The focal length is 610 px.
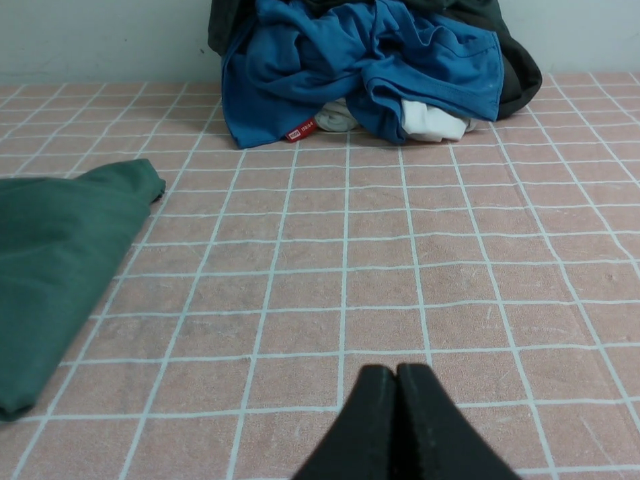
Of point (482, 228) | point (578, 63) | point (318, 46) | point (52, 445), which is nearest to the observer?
point (52, 445)

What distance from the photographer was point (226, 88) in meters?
0.60

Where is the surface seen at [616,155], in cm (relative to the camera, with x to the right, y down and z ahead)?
(26.9, -7.7, 53.6)

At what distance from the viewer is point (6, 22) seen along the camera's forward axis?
0.74 m

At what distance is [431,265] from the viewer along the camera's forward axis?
0.41 meters

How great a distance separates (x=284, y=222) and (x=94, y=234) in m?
0.13

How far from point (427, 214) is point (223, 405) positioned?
0.23m

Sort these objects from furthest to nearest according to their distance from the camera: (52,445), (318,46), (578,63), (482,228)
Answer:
(578,63)
(318,46)
(482,228)
(52,445)

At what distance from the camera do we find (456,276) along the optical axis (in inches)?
15.76

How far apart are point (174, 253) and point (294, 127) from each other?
0.20 metres

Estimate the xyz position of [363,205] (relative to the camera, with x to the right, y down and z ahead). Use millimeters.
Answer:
(35, -28, 485)

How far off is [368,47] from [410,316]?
29.1 cm

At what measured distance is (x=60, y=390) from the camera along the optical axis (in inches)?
13.31

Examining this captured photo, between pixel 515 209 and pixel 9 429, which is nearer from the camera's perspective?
pixel 9 429

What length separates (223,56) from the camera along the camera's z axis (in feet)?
1.97

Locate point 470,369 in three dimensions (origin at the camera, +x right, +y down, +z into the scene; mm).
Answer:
(83, 71, 329)

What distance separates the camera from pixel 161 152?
58.5cm

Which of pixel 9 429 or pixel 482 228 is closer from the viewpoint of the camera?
pixel 9 429

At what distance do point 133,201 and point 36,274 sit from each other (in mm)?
103

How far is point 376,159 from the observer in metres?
0.55

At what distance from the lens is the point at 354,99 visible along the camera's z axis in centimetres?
57.2

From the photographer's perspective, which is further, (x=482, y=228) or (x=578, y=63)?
(x=578, y=63)

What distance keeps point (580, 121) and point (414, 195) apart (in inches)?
9.21
